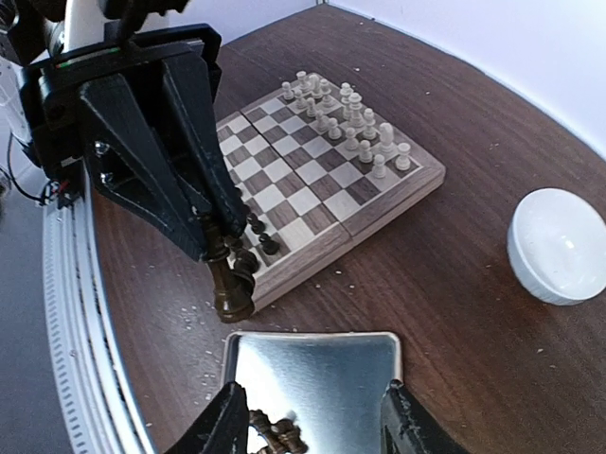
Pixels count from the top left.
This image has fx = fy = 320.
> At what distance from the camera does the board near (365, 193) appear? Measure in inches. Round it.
14 in
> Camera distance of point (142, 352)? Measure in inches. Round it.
13 in
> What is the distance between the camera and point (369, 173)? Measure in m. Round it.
0.36 m
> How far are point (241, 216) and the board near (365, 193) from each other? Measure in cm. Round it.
25 cm
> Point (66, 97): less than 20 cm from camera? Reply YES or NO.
YES
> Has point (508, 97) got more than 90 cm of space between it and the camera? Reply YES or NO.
NO
